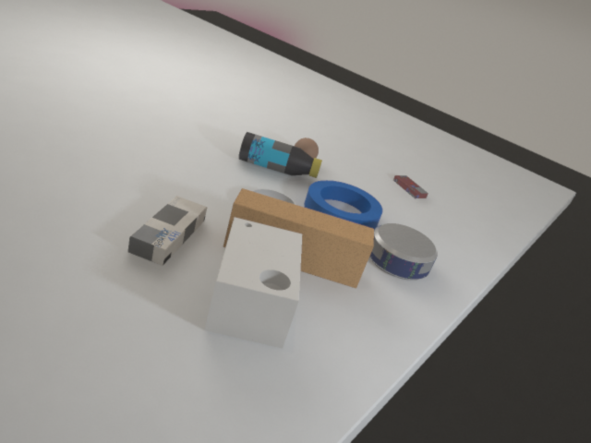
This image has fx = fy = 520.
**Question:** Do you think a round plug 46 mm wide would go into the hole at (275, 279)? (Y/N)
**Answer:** N

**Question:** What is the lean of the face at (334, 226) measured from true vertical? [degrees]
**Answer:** 90°

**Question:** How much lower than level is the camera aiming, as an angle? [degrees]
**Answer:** 29°

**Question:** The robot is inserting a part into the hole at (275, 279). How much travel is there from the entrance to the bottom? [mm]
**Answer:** 16 mm

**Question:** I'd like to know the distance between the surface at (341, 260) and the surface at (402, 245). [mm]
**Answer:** 101 mm

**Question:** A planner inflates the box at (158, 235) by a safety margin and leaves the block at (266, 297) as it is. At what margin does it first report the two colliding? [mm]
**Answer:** 51 mm

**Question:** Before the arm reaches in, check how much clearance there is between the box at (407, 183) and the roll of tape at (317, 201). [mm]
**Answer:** 123 mm

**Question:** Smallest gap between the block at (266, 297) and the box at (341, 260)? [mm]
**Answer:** 18 mm

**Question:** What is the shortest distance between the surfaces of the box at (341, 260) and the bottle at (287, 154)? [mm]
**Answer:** 192 mm

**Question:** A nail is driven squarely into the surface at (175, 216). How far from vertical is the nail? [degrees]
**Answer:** 0°

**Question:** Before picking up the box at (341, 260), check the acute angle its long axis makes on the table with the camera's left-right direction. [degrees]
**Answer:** 9°

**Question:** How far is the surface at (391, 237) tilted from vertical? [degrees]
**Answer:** 90°

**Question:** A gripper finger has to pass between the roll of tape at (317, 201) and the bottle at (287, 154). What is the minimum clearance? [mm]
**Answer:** 25 mm

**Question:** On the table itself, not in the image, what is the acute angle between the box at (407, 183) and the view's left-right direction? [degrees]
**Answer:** 62°

